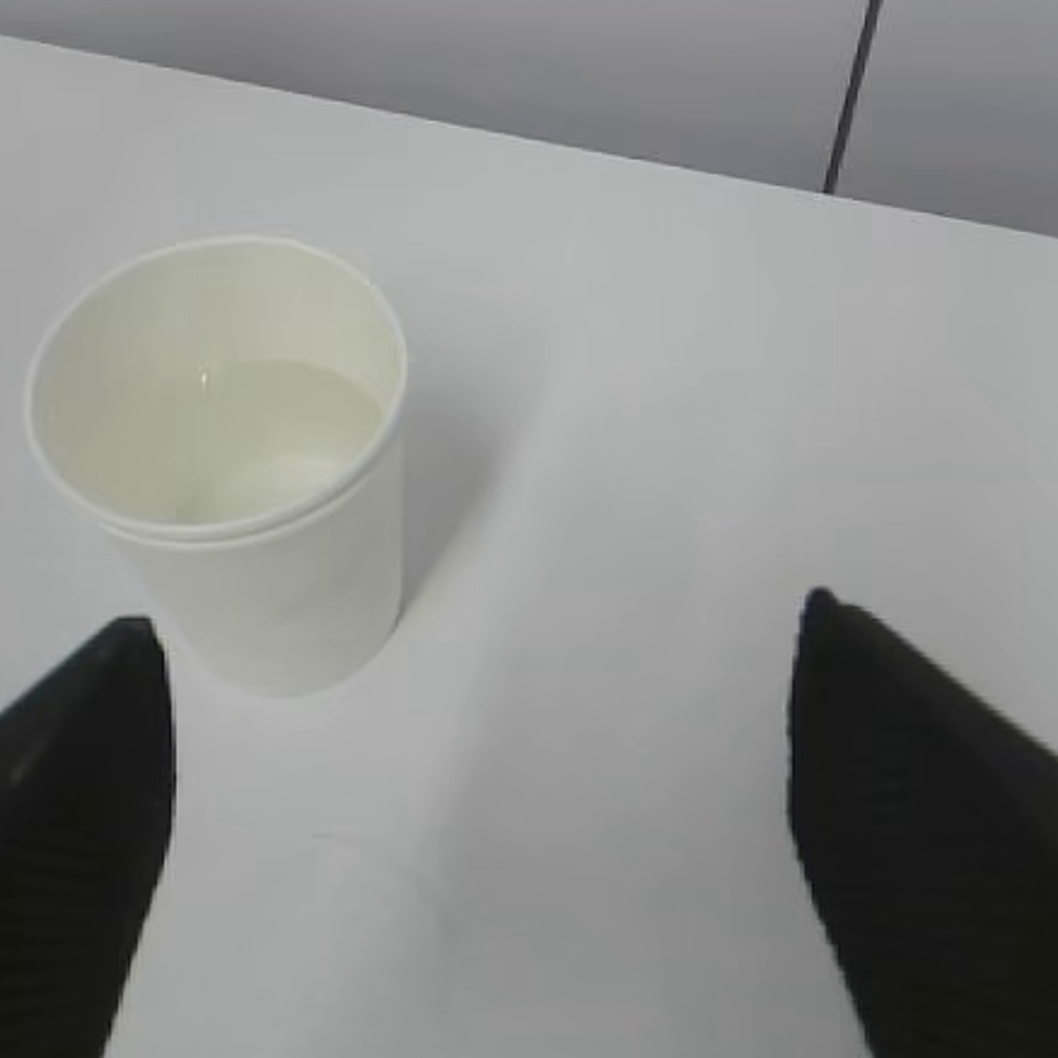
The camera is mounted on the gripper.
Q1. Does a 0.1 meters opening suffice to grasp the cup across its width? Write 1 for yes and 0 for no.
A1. 1

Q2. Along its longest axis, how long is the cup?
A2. Maybe 0.097 meters.

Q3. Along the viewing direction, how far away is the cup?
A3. The depth is 0.288 meters.

